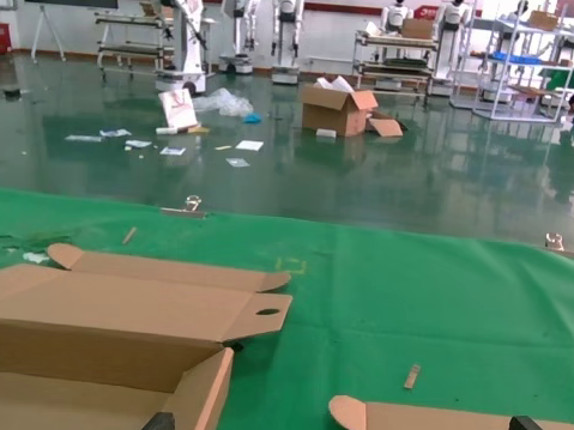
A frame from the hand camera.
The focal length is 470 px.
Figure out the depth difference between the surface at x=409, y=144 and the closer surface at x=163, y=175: 0.90 meters
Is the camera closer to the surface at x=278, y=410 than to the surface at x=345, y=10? Yes
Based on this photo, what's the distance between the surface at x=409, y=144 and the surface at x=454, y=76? 1.81 meters
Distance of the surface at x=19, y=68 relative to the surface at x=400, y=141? 4.44 meters
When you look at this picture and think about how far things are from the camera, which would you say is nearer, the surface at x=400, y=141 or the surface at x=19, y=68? The surface at x=400, y=141
